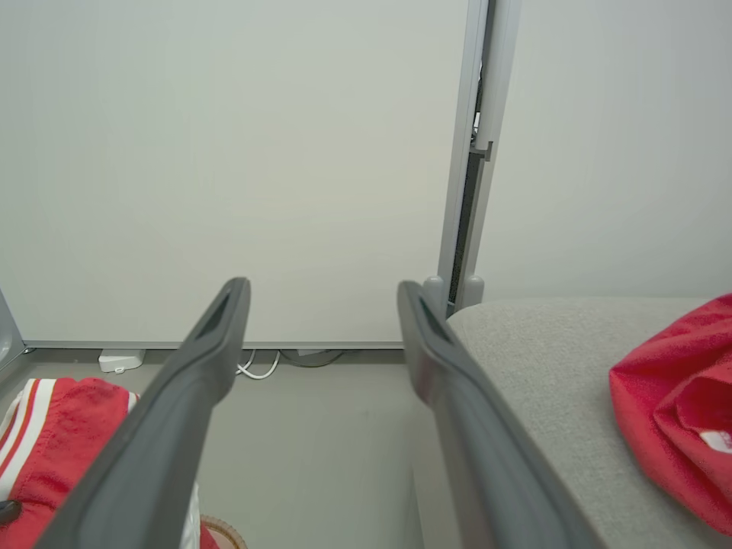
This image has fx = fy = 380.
Operator: Who's closer to the camera, the spot at pixel [678, 428] or the seat at [550, 343]?
a. the seat at [550, 343] b. the spot at pixel [678, 428]
Robot: b
Operator: Work out whether the spot at pixel [660, 486] or the spot at pixel [473, 418] is the more distant one.
a. the spot at pixel [660, 486] b. the spot at pixel [473, 418]
Robot: a
Operator: Distance, the spot at pixel [678, 428] to the seat at [550, 343]?
a. 10 cm b. 15 cm
Robot: b
Operator: Distance of the spot at pixel [691, 136] relative to the spot at pixel [7, 253]?
a. 132 cm b. 188 cm
Robot: a
Operator: Say the depth of the spot at pixel [677, 85].
a. 63 cm b. 107 cm c. 37 cm
Robot: a
Operator: Tell me how far into the scene the spot at pixel [282, 514] sits, measured from the camera.
a. 27 cm b. 57 cm
Robot: b
Operator: What is the distance between the camera and the spot at pixel [691, 136]?
a. 67 cm b. 38 cm c. 22 cm
Robot: a
Operator: Give the depth of the spot at pixel [7, 253] relative to the camera.
a. 35 cm b. 68 cm c. 49 cm
Robot: b
